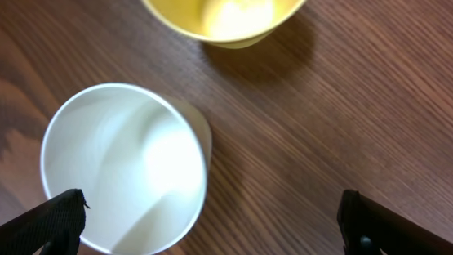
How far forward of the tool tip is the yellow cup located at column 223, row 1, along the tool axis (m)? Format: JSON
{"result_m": 0.130}
